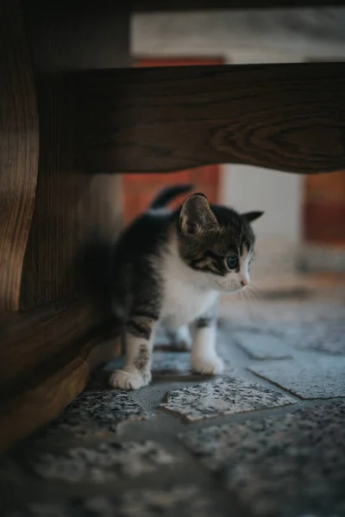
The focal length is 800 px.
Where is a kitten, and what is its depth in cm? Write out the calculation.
Position in the image: (177, 278)
Edges: (134, 389), (208, 202)
Size in pixels = sqrt((208 - 134)^2 + (389 - 202)^2) = 201 px
Actual size ≈ 17.6 cm
Depth = focal length * actual size / size in pixels = 800 * 17.6 / 201 = 70.0 cm
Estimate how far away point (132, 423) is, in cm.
56.3
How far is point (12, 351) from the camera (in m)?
0.54
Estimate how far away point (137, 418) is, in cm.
57.0
